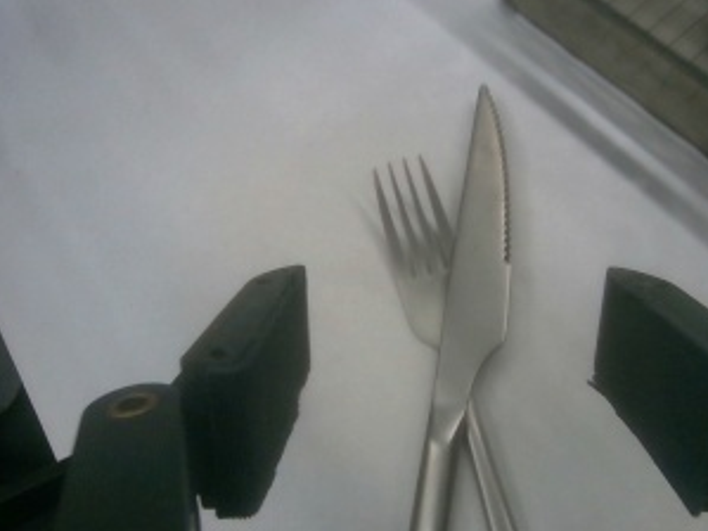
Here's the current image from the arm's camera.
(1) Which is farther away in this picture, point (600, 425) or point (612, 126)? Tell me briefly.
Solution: I think point (612, 126).
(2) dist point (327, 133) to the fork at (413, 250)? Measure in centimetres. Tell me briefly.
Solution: My estimate is 6.3 centimeters.
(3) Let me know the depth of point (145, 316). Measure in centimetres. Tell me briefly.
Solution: Somewhere near 20.5 centimeters.
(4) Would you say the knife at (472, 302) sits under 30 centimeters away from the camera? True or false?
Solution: true
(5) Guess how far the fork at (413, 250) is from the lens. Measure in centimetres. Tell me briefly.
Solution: The depth is 18.6 centimeters.
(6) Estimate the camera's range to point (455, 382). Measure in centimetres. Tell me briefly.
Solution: 15.8 centimeters from the camera.
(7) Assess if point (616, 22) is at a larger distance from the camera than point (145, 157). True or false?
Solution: false
